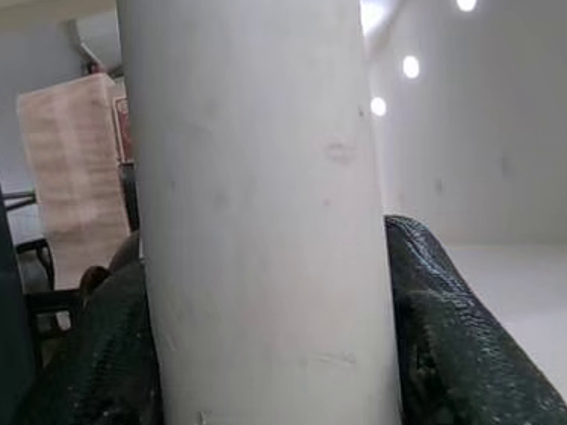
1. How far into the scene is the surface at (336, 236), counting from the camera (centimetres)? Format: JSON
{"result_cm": 6.5}
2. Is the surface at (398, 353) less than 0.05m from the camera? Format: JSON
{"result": false}
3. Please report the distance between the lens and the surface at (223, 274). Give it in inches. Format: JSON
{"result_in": 2.5}
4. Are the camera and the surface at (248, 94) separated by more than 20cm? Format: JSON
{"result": false}
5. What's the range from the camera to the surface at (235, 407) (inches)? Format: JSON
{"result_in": 2.5}
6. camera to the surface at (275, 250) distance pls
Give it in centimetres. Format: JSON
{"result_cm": 6.3}
